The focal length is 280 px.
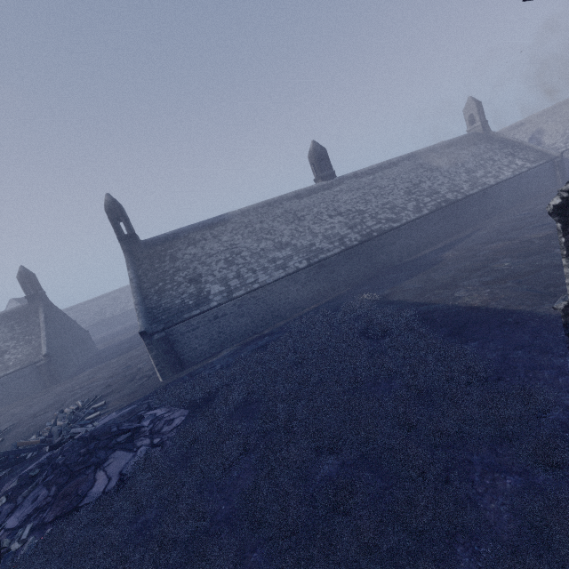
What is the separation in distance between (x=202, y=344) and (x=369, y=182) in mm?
22045

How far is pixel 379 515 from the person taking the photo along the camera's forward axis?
4.85 m

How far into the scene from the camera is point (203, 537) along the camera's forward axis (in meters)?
5.61

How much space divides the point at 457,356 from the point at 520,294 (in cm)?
532

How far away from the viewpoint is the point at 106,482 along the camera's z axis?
28.9ft

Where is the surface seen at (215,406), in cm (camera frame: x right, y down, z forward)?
(-259, 459, 1069)

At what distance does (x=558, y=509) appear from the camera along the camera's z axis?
13.2ft

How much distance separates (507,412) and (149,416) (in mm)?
12715

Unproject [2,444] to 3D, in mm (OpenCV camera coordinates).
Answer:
(-16743, 9466, 16875)

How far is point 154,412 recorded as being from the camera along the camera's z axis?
1283 centimetres

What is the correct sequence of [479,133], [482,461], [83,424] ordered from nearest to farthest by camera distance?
1. [482,461]
2. [83,424]
3. [479,133]

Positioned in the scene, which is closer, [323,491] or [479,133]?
[323,491]

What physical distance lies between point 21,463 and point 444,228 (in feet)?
105

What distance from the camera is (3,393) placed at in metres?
27.3

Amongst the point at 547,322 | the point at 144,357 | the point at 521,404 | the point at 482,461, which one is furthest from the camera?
the point at 144,357

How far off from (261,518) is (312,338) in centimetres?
847

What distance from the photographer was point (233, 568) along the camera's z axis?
4965mm

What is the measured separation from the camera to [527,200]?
28.8 metres

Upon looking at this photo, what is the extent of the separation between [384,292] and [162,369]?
1414 centimetres

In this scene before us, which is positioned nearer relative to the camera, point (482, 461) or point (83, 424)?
point (482, 461)

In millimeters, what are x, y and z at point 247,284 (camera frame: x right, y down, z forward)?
(-2505, 30, 19312)

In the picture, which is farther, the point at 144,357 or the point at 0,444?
the point at 144,357

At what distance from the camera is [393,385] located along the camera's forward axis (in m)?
8.48
